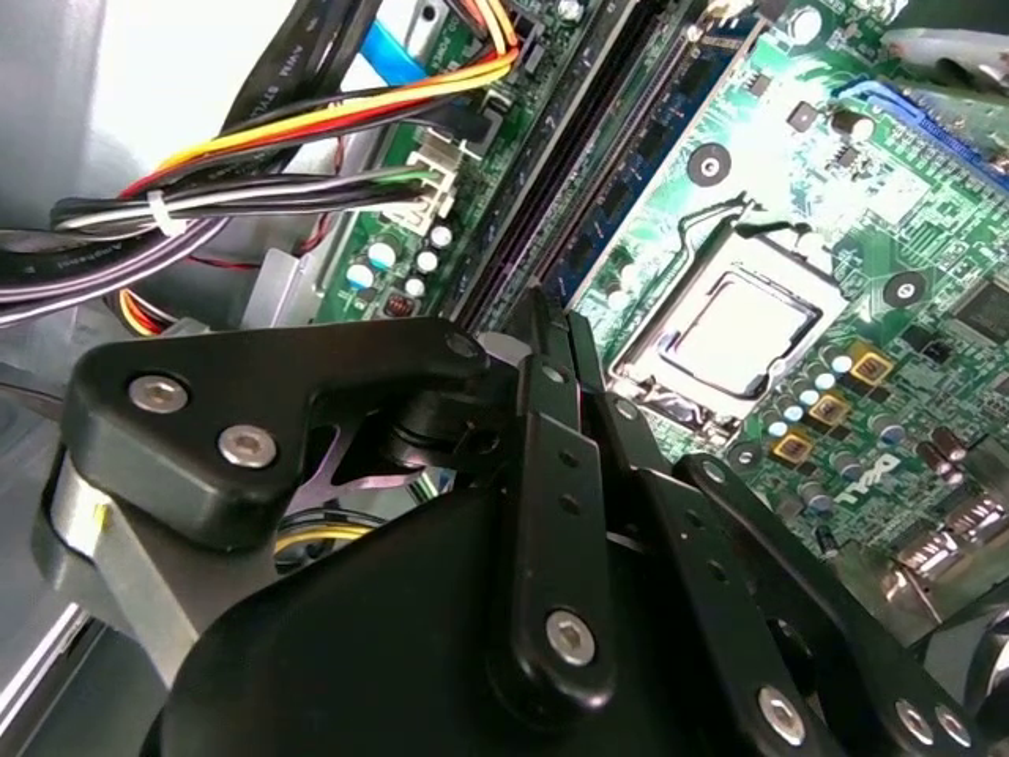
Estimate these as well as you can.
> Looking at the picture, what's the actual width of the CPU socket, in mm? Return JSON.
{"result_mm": 65}
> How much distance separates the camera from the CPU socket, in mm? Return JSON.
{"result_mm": 189}
